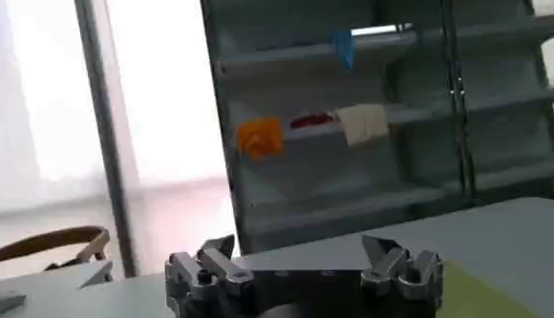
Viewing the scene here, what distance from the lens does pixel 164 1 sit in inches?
71.49

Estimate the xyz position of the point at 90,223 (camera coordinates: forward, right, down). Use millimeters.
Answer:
(1809, -1076, 375)

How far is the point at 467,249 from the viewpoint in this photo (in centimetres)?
57.8

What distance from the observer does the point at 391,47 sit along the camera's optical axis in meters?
1.42

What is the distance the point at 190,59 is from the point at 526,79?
6.515 feet

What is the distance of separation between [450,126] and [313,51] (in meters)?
0.72

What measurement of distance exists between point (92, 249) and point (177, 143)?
0.70 meters

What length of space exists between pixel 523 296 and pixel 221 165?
1.59 metres

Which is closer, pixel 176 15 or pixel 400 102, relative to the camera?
pixel 400 102

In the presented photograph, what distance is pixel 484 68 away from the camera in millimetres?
1816

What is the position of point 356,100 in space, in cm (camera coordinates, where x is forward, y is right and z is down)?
(174.2, 44.1, -32.1)

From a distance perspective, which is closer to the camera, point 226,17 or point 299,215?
point 299,215

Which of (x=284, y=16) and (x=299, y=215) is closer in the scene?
(x=299, y=215)

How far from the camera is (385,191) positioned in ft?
4.99

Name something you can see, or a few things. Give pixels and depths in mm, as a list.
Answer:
- shirt (480,305): 374 mm

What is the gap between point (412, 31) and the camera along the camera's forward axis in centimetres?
144.4

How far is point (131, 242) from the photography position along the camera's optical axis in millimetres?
1819

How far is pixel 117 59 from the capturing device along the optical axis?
1.80 m
